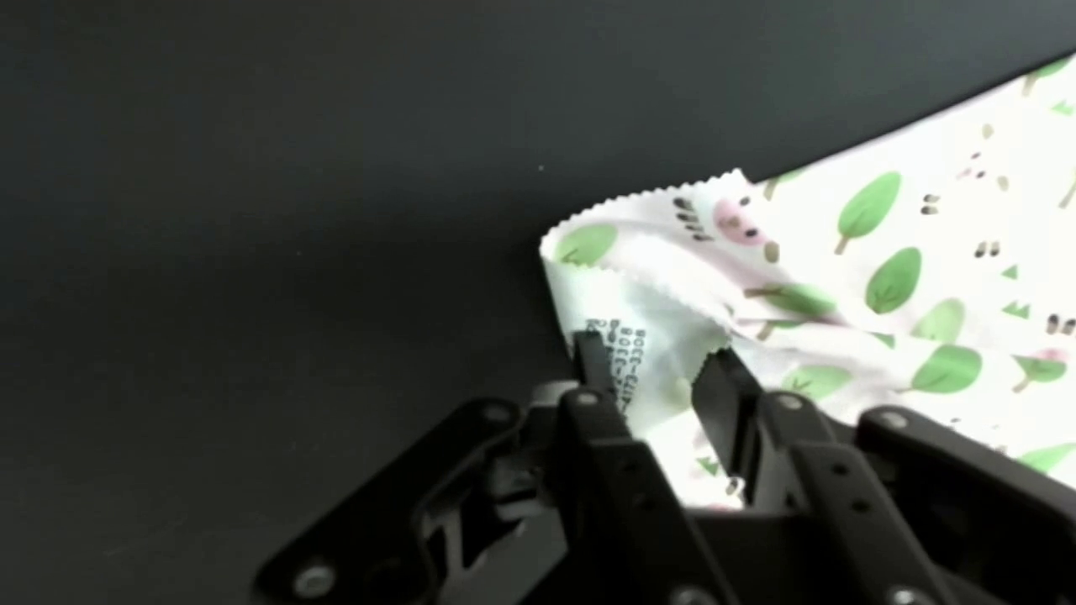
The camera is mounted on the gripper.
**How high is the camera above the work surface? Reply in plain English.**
The camera is at 16 centimeters.

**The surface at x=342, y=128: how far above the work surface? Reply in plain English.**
It's 0 centimeters up.

